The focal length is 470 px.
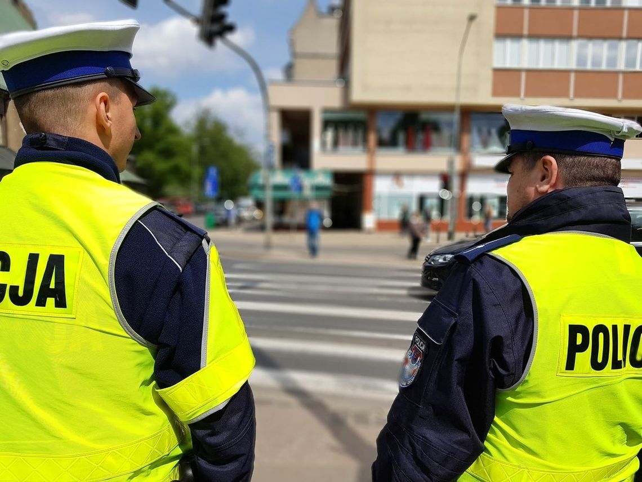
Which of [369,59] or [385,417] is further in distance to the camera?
[369,59]

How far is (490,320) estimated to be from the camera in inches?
49.4

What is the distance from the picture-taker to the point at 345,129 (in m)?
28.3

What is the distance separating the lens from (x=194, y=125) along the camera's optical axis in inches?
2251

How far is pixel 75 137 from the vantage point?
4.18 feet

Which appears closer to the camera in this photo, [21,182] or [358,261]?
[21,182]

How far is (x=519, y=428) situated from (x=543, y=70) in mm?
1610

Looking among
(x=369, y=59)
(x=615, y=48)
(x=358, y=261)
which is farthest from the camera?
(x=369, y=59)

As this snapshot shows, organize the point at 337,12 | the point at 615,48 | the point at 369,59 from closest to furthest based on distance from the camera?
the point at 615,48 → the point at 369,59 → the point at 337,12

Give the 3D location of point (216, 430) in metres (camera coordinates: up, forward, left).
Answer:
(-0.52, 1.28, 0.29)

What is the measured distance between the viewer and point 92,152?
128 centimetres

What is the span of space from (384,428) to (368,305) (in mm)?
3681

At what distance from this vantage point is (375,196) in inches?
1099

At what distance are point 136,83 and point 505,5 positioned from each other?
1.90m

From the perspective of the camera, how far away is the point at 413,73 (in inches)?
655

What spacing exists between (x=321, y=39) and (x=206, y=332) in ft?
195

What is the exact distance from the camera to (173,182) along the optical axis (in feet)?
176

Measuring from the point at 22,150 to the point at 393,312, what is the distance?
2.33 meters

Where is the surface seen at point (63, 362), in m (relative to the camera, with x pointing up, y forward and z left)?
(-0.31, 1.18, 0.65)

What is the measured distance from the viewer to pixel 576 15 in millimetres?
2133

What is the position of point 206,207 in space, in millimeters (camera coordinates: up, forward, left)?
(2751, 38781, 9441)

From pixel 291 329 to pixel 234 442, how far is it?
4.17 m

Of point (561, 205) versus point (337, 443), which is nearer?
point (561, 205)
